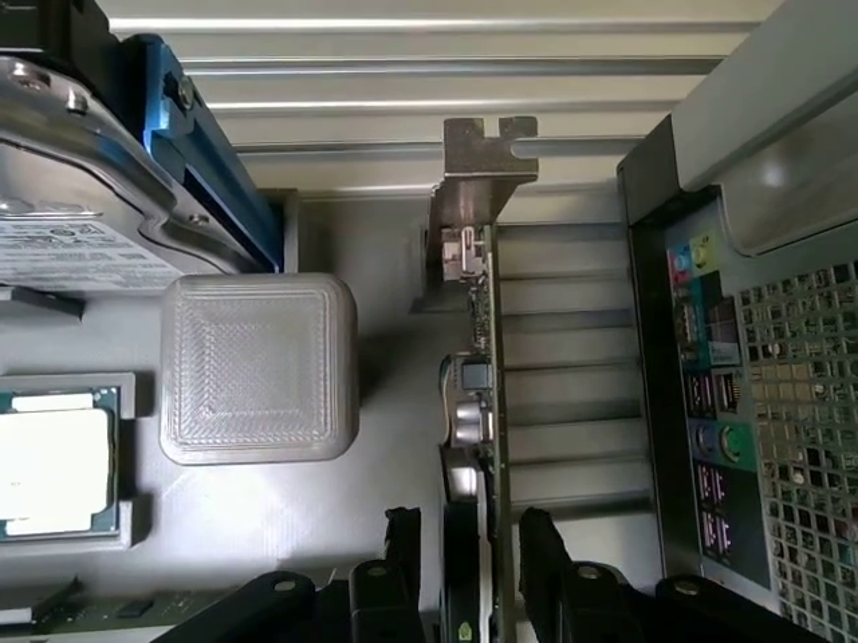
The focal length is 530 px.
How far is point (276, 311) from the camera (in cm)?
7.7
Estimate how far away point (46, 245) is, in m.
0.134
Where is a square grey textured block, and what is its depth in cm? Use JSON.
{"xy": [260, 370], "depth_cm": 7.6}
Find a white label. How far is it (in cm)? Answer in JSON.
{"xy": [74, 251], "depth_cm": 14.1}
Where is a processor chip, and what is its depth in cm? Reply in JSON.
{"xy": [54, 462], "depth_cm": 18.9}
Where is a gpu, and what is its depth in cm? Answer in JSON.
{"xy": [484, 390], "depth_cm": 14.3}
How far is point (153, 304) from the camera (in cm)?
21.1
